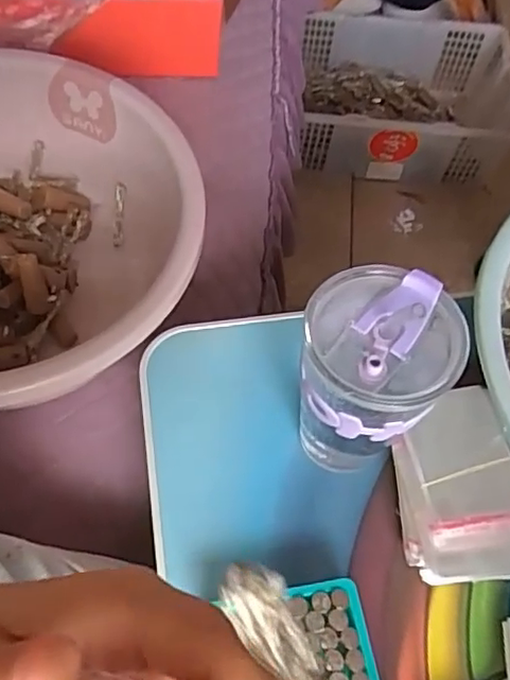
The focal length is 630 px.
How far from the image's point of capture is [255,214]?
0.678 meters

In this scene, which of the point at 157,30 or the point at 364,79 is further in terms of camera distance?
the point at 364,79

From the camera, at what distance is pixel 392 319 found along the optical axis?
0.347 metres

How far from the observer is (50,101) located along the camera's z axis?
570 millimetres

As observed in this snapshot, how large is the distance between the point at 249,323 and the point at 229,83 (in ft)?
1.318

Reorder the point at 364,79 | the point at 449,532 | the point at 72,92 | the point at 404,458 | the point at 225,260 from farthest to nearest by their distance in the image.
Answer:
the point at 364,79, the point at 225,260, the point at 72,92, the point at 404,458, the point at 449,532

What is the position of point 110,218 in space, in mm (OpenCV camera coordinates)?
(-146, -124, 633)

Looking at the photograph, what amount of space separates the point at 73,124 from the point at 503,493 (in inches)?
18.71

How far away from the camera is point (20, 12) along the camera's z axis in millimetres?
623

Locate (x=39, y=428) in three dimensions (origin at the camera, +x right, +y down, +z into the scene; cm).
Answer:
(-17.8, 7.3, 51.4)

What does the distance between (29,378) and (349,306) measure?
20.9 centimetres

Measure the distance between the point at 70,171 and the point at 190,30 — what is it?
0.676ft

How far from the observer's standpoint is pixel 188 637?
0.160 m

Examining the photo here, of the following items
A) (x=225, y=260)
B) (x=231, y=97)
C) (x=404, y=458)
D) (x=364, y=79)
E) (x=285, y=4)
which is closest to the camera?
(x=404, y=458)

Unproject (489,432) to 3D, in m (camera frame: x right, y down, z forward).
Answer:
(0.153, 0.060, 0.429)

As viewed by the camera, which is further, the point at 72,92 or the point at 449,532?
the point at 72,92

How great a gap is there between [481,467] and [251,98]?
0.529 m

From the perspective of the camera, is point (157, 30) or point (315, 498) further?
point (157, 30)

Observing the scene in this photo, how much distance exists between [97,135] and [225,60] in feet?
0.966

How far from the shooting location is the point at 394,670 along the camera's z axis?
0.390 m

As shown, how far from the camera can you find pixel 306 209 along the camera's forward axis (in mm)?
1346

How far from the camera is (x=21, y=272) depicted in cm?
51.1

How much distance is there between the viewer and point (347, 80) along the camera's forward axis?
1.276 m
